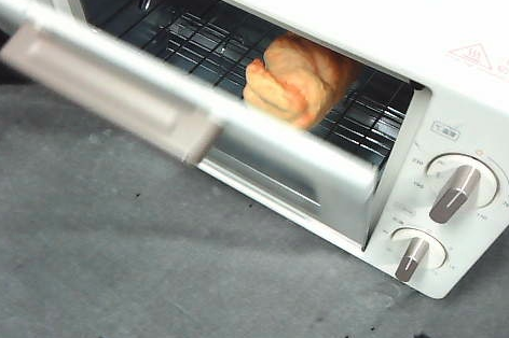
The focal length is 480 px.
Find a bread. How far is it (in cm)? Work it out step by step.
Pixel: (301, 79)
Endpoints: (255, 60), (339, 100)
Apparent span = √((339 - 255)² + (100 - 60)²) = 93 px
True span ≈ 6.1 cm
Distance = focal length × true span / apparent span = 480 × 6.1 / 93 = 31.5 cm
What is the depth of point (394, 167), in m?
0.271
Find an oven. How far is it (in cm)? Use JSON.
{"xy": [462, 113], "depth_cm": 21.8}
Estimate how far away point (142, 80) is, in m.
0.247
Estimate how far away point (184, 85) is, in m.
0.245
